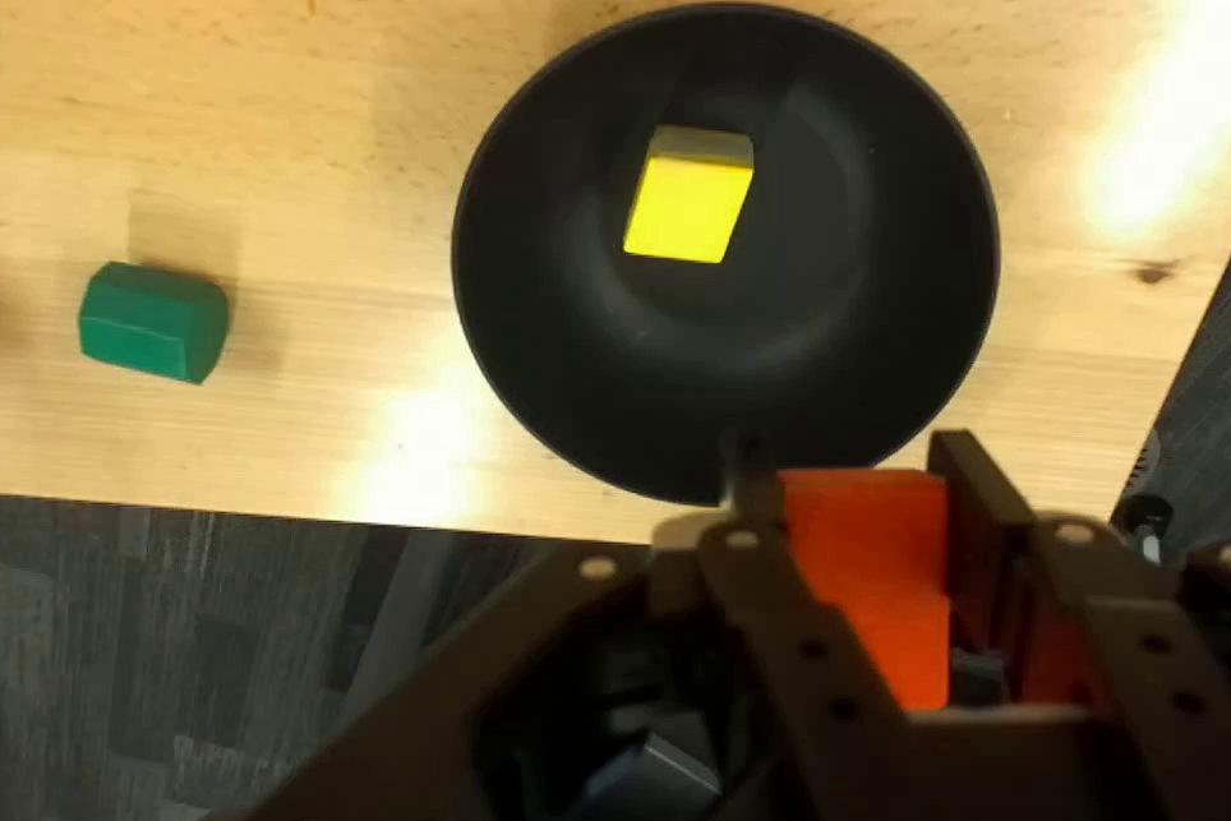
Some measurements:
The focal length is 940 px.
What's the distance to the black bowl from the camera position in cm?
33.9
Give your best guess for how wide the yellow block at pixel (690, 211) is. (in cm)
3.3
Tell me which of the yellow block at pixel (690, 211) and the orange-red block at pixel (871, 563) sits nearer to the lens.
orange-red block
